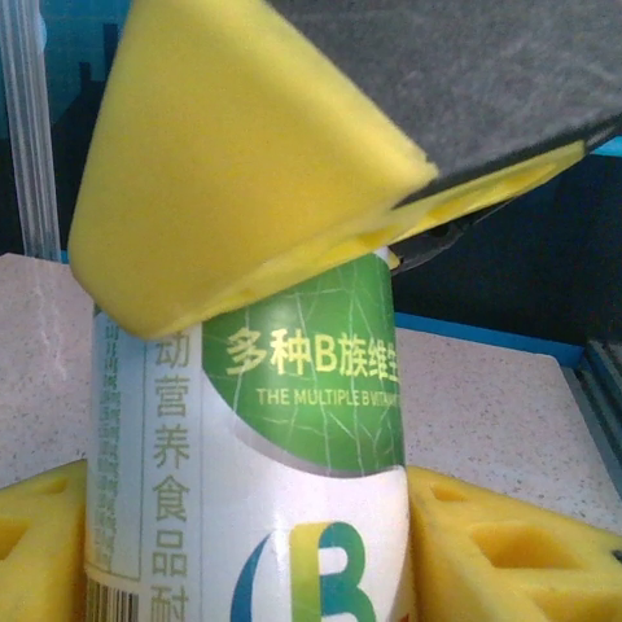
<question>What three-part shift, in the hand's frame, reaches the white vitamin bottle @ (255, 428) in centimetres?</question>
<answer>0.1 right; 3.4 up; 2.1 back</answer>
